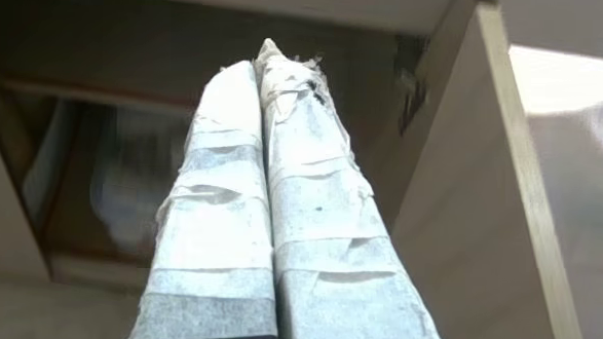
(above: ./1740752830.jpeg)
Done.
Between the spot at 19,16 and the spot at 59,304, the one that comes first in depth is the spot at 19,16.
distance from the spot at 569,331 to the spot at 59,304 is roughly one hundred centimetres
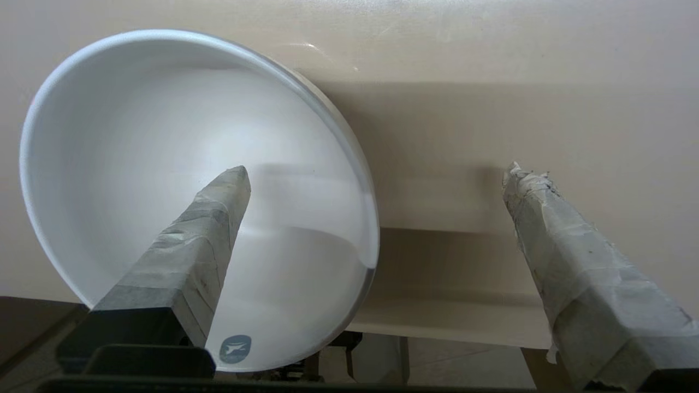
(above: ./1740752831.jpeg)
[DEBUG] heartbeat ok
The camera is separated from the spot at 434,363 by one hundred forty centimetres.
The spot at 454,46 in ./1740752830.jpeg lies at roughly forty-seven centimetres from the camera.
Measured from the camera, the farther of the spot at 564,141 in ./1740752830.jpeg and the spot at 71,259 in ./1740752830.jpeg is the spot at 71,259 in ./1740752830.jpeg.
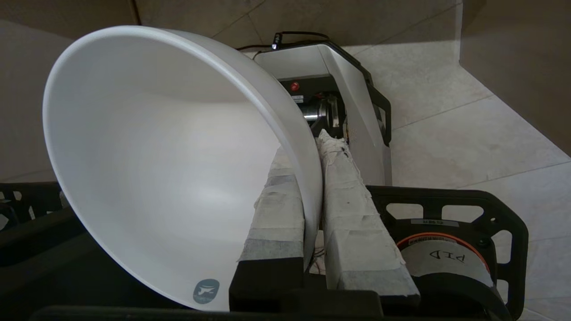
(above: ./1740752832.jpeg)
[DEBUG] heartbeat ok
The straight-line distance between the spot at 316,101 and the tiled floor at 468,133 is sixty-one centimetres.
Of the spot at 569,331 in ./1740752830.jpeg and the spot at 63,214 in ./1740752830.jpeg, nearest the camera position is the spot at 569,331 in ./1740752830.jpeg.
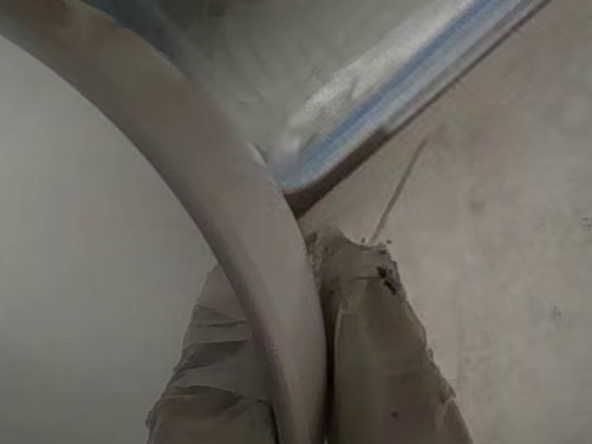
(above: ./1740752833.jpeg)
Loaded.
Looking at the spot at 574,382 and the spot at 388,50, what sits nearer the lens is the spot at 388,50.
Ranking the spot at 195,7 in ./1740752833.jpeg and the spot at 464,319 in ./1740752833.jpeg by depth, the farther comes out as the spot at 464,319 in ./1740752833.jpeg.
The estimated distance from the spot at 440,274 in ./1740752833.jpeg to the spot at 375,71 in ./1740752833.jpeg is thirty-five centimetres.
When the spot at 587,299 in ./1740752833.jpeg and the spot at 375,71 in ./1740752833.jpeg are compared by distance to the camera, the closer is the spot at 375,71 in ./1740752833.jpeg.
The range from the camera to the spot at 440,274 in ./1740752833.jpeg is seventy centimetres.
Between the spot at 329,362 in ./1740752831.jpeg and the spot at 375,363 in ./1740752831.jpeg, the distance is forty centimetres.
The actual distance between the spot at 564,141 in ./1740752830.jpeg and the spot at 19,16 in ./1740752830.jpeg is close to sixty-seven centimetres.
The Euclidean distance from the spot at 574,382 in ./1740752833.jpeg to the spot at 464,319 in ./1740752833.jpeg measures eleven centimetres.
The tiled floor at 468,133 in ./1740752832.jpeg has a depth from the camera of one hundred eleven centimetres.
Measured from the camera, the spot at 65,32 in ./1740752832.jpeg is one hundred one centimetres away.
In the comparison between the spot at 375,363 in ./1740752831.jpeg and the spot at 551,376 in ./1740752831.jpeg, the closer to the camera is the spot at 551,376 in ./1740752831.jpeg.
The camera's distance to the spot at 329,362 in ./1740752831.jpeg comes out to one hundred forty-two centimetres.
